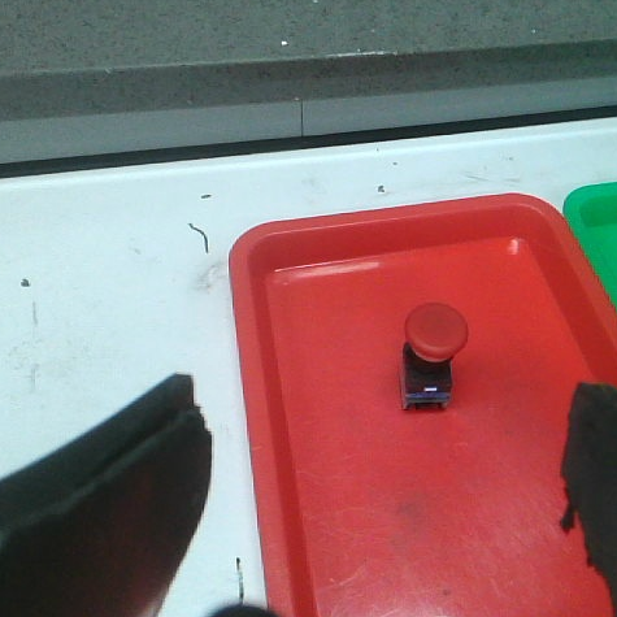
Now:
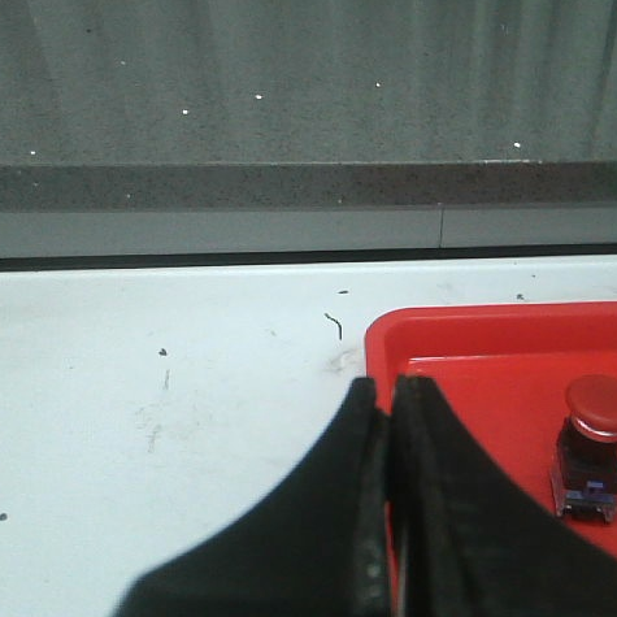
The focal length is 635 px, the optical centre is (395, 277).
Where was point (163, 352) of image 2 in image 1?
[25, 283]
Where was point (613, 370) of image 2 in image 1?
[460, 264]
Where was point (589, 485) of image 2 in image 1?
[425, 389]
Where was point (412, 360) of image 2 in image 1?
[277, 271]
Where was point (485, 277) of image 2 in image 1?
[348, 168]
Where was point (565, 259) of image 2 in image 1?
[425, 141]
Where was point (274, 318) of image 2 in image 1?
[137, 233]
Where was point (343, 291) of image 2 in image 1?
[206, 195]
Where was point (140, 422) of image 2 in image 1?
[17, 362]
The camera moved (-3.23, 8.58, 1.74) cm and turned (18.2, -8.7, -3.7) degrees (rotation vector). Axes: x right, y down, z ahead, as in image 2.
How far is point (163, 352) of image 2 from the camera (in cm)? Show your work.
In image 1: (25, 283)
Lens distortion: small
Corrected for the turn = (25, 283) rotated by (-18.2, 8.7, 3.7) degrees = (125, 463)
Parallax in y = 463 − 352 = 111 px
Pixels from centre = 463 − 277 = 186 px
Depth = (focal length × move down − pixels from centre × move ahead) ÷ parallax = (635 × 8.58 − 186 × 1.74) ÷ 111 = (5448.3 − 323.64) ÷ 111 = 5124.66 ÷ 111 = 46.2 cm
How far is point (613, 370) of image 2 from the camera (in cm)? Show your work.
In image 1: (460, 264)
Lens distortion: small
Corrected for the turn = (460, 264) rotated by (-18.2, 8.7, 3.7) degrees = (560, 482)
Parallax in y = 482 − 370 = 112 px
Pixels from centre = 482 − 277 = 205 px
Depth = (focal length × move down − pixels from centre × move ahead) ÷ parallax = (635 × 8.58 − 205 × 1.74) ÷ 112 = (5448.3 − 356.7) ÷ 112 = 5091.6 ÷ 112 = 45.5 cm
